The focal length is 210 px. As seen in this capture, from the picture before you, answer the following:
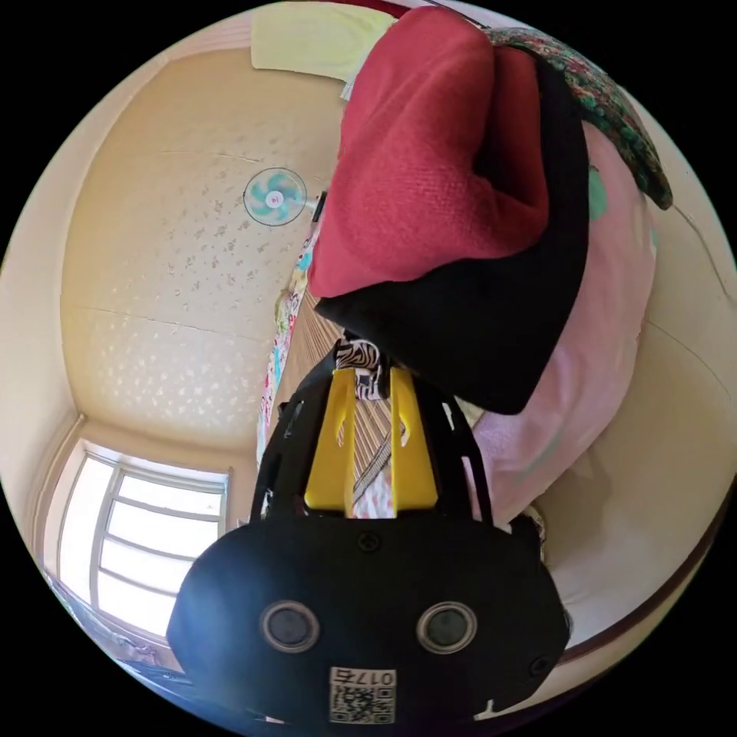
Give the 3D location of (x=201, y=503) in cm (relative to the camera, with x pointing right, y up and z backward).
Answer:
(-178.8, -137.7, -163.9)

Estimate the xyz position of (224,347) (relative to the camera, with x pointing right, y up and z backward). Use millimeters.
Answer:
(-1233, 240, -1599)

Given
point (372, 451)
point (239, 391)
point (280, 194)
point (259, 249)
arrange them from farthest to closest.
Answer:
point (239, 391), point (259, 249), point (280, 194), point (372, 451)

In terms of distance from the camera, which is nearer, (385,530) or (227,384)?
(385,530)

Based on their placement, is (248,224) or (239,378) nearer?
(248,224)

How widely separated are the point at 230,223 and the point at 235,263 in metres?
0.32

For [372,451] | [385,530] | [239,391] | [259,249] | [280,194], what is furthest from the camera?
[239,391]

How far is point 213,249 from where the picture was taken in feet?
3.90

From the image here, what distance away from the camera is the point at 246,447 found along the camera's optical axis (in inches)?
85.70

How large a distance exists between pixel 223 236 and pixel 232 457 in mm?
2206

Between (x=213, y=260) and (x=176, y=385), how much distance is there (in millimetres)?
1211

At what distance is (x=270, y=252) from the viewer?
4.508 ft

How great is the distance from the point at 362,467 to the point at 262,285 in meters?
1.70

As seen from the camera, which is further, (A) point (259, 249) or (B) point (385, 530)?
(A) point (259, 249)

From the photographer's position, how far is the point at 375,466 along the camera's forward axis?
20.7cm

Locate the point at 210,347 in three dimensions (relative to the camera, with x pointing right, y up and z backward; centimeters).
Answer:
(-135.2, 24.0, -154.9)

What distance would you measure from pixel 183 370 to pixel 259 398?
79.5 centimetres

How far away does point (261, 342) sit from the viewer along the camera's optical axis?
1.71m

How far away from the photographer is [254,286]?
1461 millimetres

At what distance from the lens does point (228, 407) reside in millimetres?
1874

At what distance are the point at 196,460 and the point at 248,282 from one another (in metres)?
1.96

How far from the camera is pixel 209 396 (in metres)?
1.75

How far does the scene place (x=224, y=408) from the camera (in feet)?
6.12
